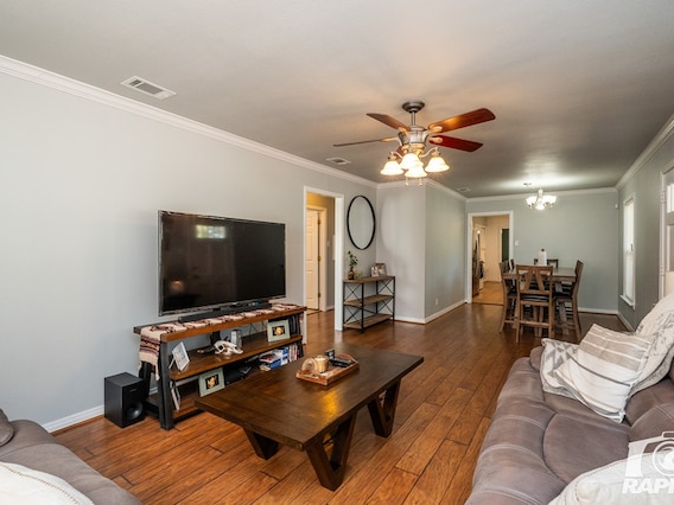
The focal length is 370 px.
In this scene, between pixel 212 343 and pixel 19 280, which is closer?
pixel 19 280

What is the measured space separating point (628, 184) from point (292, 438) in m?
6.56

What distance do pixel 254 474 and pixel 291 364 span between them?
0.73 meters

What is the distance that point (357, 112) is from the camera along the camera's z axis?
3.09 m

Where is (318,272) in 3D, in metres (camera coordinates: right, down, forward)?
(-0.37, 0.40, 7.56)

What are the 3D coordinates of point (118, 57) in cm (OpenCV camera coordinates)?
(-133, -119, 226)

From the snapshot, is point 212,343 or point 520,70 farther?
point 212,343

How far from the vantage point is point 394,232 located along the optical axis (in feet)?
21.0

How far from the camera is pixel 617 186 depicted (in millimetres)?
6637

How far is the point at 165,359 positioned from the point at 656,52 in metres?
3.70

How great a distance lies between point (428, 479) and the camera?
2.04 metres

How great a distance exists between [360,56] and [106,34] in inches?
55.6

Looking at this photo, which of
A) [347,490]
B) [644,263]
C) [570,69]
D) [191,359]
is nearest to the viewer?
[347,490]

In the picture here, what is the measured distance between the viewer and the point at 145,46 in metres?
2.14

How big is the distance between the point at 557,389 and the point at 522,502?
43.5 inches

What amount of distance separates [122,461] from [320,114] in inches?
112

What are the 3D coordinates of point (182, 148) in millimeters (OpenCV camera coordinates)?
(-1393, -935, 3332)

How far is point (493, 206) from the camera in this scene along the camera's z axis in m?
8.04

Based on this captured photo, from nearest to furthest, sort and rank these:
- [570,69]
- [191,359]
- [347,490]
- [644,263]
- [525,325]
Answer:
[347,490]
[570,69]
[191,359]
[644,263]
[525,325]

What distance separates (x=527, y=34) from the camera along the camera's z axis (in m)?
1.98

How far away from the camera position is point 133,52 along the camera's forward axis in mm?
2203

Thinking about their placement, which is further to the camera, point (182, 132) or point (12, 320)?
point (182, 132)

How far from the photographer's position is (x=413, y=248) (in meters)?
6.19
